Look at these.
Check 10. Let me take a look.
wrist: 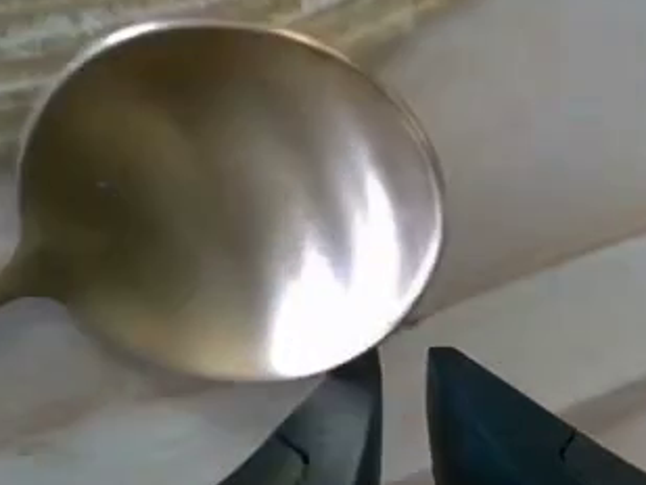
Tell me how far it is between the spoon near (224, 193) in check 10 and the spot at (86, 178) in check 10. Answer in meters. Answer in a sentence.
The direct distance between the spoon near (224, 193) in check 10 and the spot at (86, 178) in check 10 works out to 0.02 meters.
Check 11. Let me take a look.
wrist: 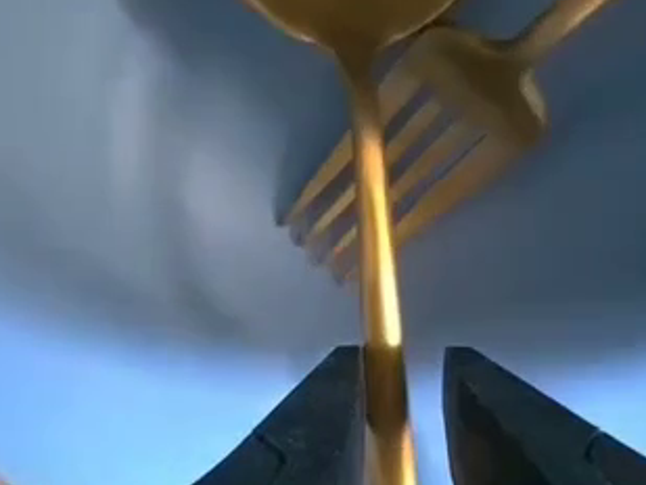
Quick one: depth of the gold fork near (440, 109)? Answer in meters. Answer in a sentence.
The gold fork near (440, 109) is at a depth of 0.12 meters.
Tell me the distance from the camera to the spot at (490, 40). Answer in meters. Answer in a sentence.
The distance from the camera to the spot at (490, 40) is 0.11 meters.
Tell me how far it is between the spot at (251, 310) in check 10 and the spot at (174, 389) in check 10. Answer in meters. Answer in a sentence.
The straight-line distance between the spot at (251, 310) in check 10 and the spot at (174, 389) in check 10 is 0.02 meters.
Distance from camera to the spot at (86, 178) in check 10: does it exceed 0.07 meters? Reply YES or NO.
YES
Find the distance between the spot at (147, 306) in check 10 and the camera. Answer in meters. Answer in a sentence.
The distance from the camera to the spot at (147, 306) in check 10 comes out to 0.10 meters.
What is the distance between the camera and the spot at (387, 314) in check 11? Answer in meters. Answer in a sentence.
The estimated depth of the spot at (387, 314) in check 11 from the camera is 0.10 meters.
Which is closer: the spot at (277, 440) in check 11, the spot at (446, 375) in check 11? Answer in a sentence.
Between the spot at (277, 440) in check 11 and the spot at (446, 375) in check 11, the lens is nearest to the spot at (277, 440) in check 11.
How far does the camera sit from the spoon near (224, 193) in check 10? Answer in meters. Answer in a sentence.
As far as I can tell, the spoon near (224, 193) in check 10 is 0.10 meters from the camera.
